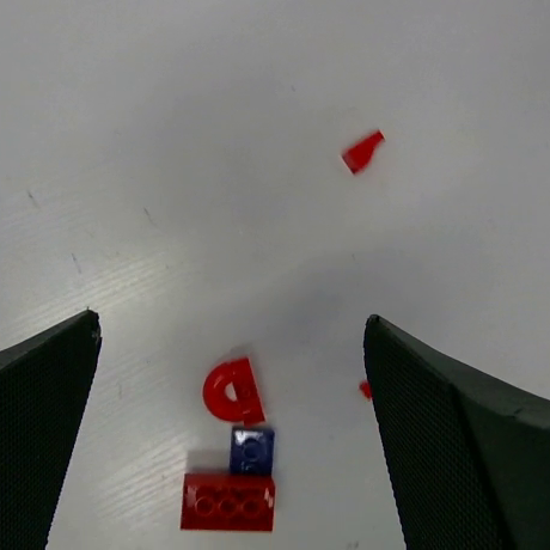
Question: How should the wedge at (361, 152) be displaced, using the camera's left/right, up/down and forward/back directions, so that it sits where the flat brick at (227, 502) is?
[A] 10.3 cm left / 25.3 cm up / 4.5 cm back
[B] 10.3 cm right / 25.3 cm up / 4.5 cm back
[C] 10.3 cm right / 25.3 cm down / 4.5 cm back
[D] 10.3 cm left / 25.3 cm down / 4.5 cm back
Answer: [D]

Question: Which way must the small dark blue-purple brick at (251, 448) move to reach the wedge, left or right?
[A] left
[B] right
Answer: [B]

Question: Up or down in the image: which way must the small dark blue-purple brick at (251, 448) move to reach the wedge?
[A] up
[B] down
Answer: [A]

